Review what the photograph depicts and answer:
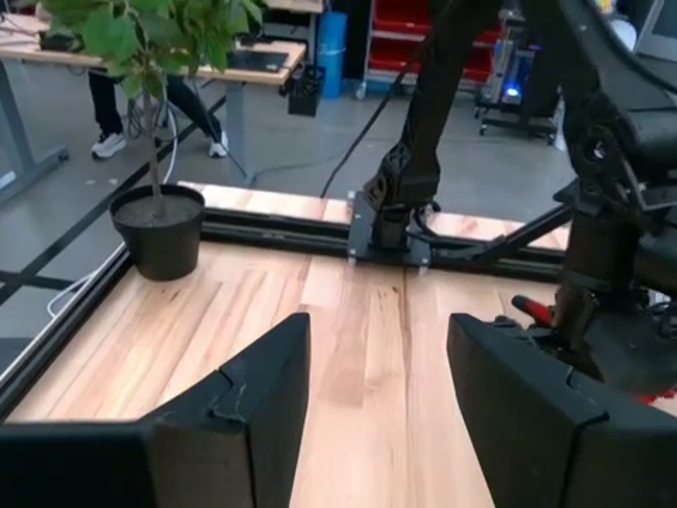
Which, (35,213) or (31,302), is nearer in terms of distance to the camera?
(31,302)

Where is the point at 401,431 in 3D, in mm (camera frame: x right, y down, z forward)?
(64, 180, 462)

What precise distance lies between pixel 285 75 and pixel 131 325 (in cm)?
156.1

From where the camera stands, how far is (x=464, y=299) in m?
0.647

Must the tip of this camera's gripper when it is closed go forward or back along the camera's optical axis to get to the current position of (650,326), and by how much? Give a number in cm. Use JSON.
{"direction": "forward", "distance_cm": 23.1}

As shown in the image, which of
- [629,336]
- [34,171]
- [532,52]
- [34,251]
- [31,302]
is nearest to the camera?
[629,336]

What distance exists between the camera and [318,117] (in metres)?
3.849

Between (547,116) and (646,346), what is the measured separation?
13.531ft

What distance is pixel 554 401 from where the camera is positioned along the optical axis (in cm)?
6.3

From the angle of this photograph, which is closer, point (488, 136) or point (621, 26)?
point (621, 26)

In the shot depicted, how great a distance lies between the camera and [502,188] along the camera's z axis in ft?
9.902

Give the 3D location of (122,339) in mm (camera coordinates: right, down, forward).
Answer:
(-254, 100, 533)

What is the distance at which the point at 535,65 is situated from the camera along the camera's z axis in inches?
147.30

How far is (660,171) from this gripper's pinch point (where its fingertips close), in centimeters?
31.7

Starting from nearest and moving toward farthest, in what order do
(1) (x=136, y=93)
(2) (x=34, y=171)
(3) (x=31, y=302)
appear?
(1) (x=136, y=93) → (3) (x=31, y=302) → (2) (x=34, y=171)

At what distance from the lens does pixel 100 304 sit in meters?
0.578

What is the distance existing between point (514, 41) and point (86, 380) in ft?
13.932

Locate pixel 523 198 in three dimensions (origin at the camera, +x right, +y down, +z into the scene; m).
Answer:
(1.191, -0.358, 2.923)

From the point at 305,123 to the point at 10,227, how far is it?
2.230 metres

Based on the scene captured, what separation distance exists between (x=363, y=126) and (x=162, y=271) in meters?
3.380

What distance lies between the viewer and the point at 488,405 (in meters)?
0.083

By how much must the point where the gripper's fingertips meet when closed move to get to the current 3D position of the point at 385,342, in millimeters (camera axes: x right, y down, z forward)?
(48, 89, 455)

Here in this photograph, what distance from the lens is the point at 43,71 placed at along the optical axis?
4157mm

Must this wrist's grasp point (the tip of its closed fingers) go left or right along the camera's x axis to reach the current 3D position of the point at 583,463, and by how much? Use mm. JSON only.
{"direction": "right", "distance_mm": 20}

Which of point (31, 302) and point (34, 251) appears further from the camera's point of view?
point (34, 251)

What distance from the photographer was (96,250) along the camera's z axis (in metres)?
2.066

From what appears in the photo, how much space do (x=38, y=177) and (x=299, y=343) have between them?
3.048m
